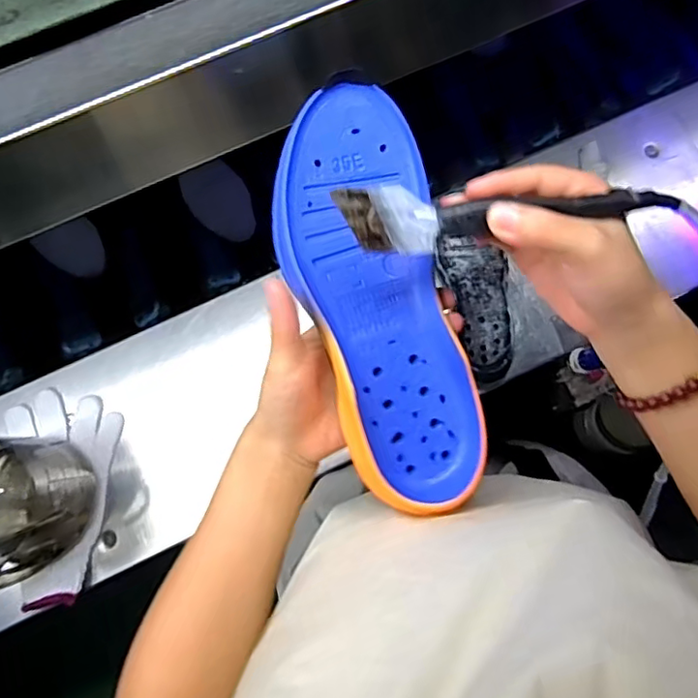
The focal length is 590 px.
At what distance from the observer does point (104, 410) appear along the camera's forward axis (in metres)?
0.706

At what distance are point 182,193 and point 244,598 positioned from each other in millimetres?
534

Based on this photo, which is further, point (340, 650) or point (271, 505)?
point (271, 505)

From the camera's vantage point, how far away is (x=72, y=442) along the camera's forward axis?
69.5 centimetres

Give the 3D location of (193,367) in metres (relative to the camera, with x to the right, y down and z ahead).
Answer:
(-0.181, 0.017, 0.718)

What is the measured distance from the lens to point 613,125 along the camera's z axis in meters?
0.715

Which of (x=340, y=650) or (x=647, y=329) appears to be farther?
(x=647, y=329)

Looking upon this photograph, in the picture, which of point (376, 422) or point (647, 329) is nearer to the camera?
point (647, 329)

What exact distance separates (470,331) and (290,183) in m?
0.398

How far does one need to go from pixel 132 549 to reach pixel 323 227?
526mm

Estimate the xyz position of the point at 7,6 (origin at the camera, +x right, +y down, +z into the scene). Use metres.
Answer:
(-0.186, -0.189, 0.315)

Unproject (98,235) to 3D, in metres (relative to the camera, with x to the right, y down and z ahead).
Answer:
(-0.316, -0.148, 0.757)

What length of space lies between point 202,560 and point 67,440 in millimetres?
401

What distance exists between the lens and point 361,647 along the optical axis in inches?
10.47

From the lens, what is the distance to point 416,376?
352 millimetres

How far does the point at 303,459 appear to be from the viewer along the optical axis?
36.4cm

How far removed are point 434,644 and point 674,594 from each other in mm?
96

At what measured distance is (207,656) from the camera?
352mm

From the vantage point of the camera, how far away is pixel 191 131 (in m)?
0.755

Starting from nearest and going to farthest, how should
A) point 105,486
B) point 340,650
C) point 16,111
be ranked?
point 340,650 → point 16,111 → point 105,486

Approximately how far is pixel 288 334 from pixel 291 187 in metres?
0.083

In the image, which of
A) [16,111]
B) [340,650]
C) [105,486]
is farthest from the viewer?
[105,486]

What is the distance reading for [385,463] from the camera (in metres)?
0.349
